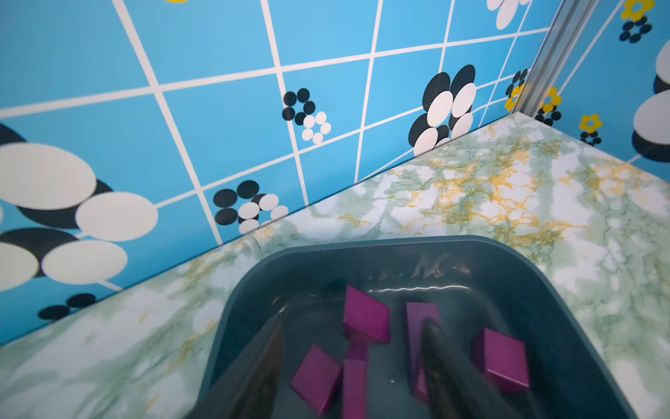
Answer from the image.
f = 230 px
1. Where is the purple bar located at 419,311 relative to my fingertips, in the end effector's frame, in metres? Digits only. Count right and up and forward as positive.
[+0.067, -0.095, +0.083]
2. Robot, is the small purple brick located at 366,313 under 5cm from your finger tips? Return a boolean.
false
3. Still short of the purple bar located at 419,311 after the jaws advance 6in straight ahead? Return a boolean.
false
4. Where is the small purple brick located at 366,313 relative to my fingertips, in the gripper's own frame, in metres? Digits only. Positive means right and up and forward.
[+0.017, -0.085, +0.074]
